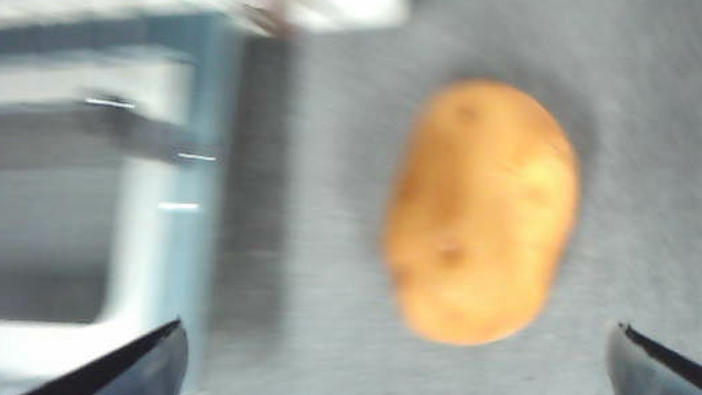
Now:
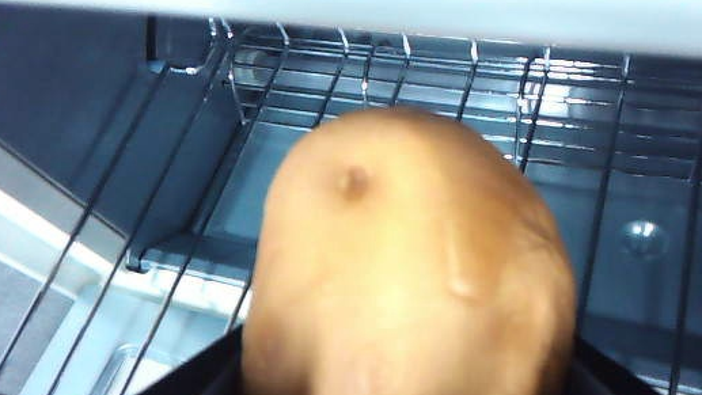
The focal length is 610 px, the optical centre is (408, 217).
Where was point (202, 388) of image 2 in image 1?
on the gripper
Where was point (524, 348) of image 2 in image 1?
moved
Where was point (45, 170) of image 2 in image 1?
out of view
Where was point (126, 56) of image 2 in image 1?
out of view
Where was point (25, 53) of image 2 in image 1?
out of view
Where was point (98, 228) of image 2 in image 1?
out of view
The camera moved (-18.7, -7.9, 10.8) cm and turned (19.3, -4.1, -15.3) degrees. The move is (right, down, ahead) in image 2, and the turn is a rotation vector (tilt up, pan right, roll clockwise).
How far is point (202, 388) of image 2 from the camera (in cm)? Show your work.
Match in image 1: it moves with the camera, so can't triangulate
Estimated depth ≈ 9.7 cm
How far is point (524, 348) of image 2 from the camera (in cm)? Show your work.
Match in image 1: it moved, so can't triangulate
Estimated depth ≈ 9.1 cm
